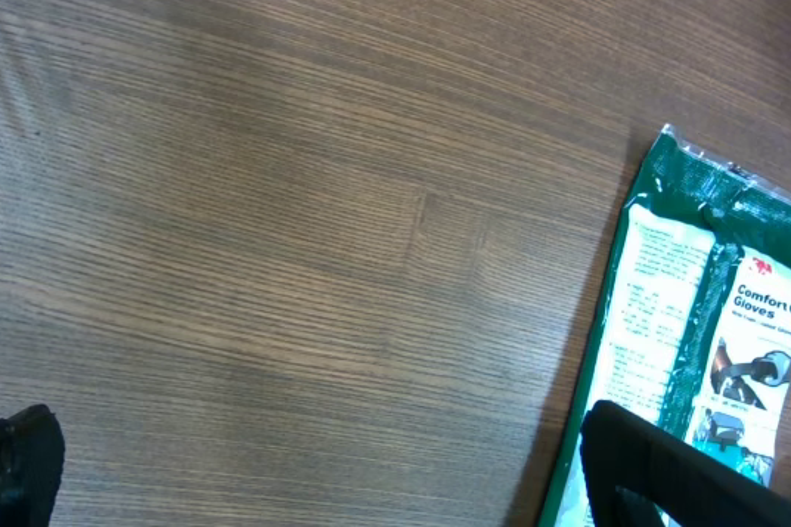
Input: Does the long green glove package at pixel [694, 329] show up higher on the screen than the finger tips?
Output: Yes.
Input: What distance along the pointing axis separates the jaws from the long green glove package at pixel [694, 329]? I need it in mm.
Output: Around 149 mm.
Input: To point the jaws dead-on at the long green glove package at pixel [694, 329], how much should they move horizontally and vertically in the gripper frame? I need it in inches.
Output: Right: 8 in, down: 3 in.
